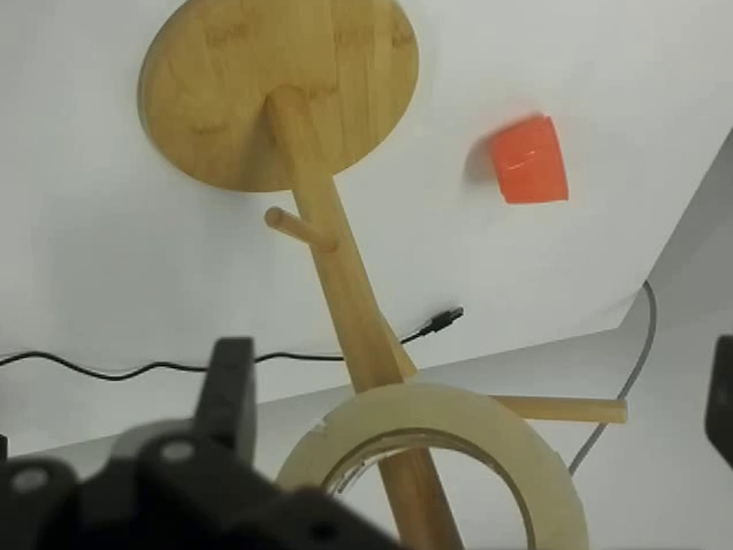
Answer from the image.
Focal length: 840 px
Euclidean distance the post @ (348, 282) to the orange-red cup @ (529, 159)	0.218 m
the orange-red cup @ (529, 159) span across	0.046 m
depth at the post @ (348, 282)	0.400 m
